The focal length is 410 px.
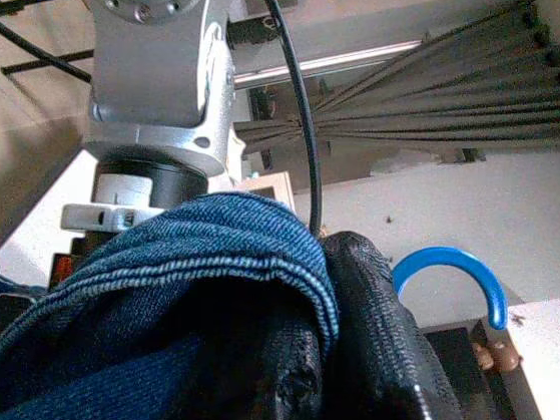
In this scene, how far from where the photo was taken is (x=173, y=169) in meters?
0.180

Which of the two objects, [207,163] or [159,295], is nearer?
[159,295]

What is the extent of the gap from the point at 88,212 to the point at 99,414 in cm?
10.6

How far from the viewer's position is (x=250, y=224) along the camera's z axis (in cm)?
7.3

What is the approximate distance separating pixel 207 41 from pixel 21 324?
135 mm

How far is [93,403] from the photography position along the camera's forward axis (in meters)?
0.065

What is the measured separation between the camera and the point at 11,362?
7.5 centimetres

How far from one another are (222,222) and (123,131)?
117mm

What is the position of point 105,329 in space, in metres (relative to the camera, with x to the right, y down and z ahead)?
(-0.032, 0.022, 0.074)

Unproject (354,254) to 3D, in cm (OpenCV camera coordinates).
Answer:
(1.4, 0.8, 7.7)

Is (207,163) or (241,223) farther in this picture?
(207,163)

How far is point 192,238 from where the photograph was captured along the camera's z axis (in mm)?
69

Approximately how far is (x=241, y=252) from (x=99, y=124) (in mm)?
135

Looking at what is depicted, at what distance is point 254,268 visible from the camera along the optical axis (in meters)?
0.062

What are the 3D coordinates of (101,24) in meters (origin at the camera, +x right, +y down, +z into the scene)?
(-0.074, -0.076, 0.166)

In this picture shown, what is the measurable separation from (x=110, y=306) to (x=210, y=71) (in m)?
0.126

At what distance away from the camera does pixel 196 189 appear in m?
0.189

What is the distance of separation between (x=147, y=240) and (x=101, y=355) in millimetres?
23

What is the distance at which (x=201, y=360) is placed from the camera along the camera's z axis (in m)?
0.067

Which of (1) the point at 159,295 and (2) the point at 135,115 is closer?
(1) the point at 159,295

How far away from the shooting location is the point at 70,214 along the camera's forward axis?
6.08 inches
